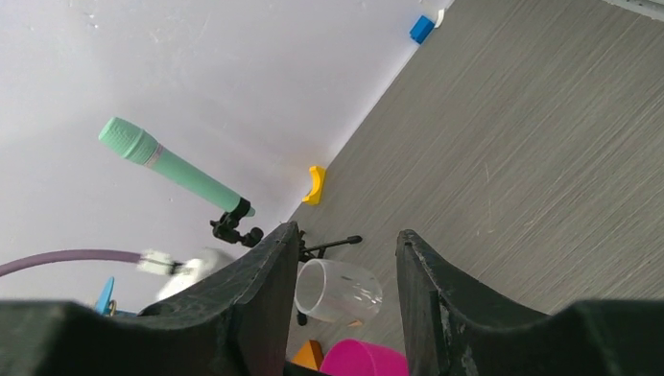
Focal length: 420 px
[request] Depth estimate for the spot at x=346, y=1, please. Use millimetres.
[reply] 696 mm.
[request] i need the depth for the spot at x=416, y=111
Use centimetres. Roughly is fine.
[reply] 69 cm.
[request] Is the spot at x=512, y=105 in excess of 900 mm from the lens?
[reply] Nope.
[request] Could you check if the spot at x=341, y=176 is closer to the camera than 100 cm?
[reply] Yep.
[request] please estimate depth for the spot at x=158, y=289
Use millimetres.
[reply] 967 mm.
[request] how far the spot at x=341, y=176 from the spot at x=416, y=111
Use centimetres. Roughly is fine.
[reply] 20 cm.
